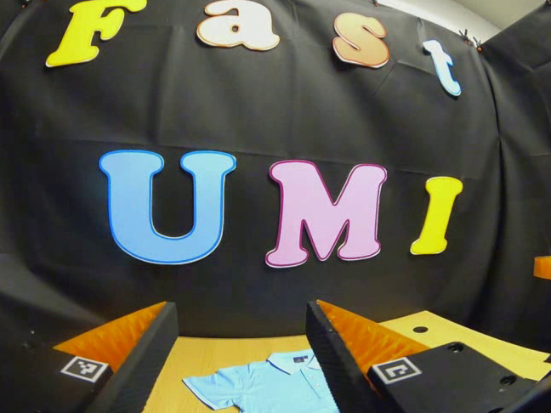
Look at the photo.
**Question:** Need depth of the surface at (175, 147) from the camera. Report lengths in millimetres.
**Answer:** 595mm

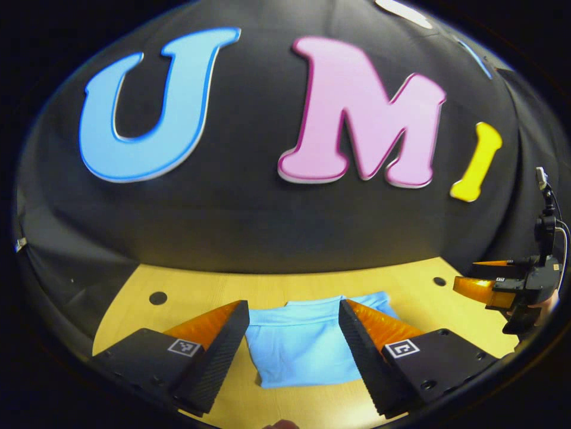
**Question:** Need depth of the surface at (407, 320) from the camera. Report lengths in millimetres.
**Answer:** 331mm

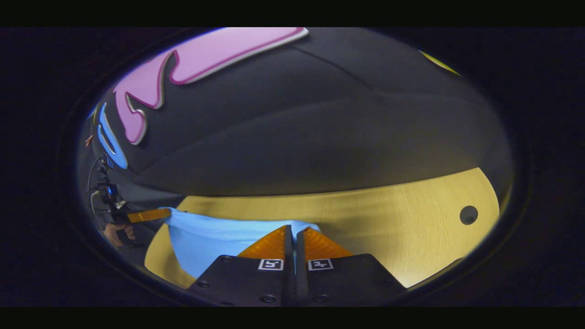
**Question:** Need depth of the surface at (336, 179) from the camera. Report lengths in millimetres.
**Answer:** 268mm

